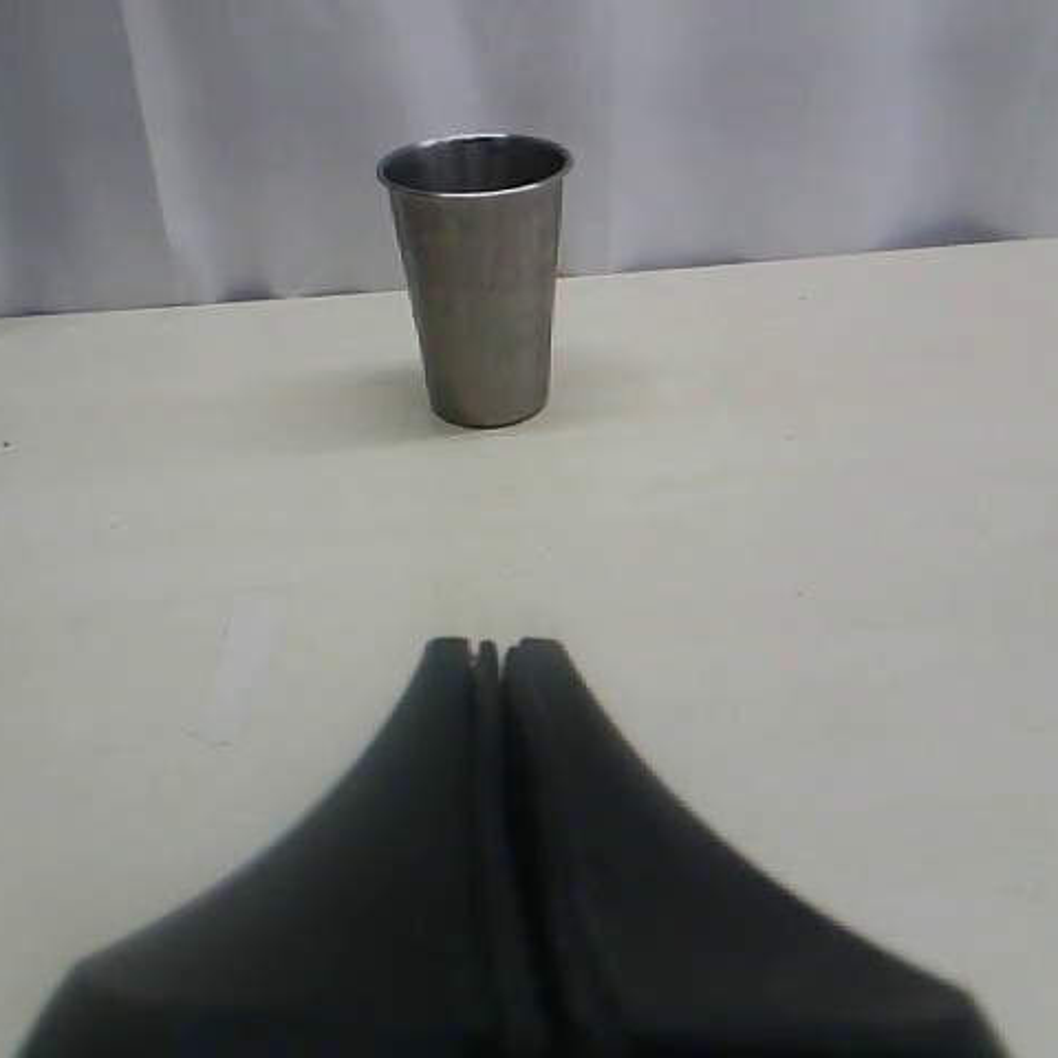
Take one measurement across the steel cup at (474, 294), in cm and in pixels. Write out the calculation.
Actual size ≈ 14.3 cm
Endpoints: (474, 135), (474, 428)
Apparent size = 428 - 135 = 293 px
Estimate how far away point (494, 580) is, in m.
0.424
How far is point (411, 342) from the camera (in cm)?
60.9
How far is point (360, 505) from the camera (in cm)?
47.3
